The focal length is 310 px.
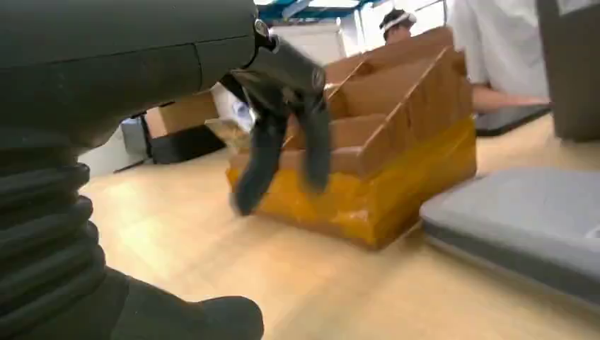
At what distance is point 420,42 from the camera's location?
0.271 meters

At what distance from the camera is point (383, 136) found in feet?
0.558

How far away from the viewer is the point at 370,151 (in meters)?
0.164

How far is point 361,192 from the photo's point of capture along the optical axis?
16.8 centimetres
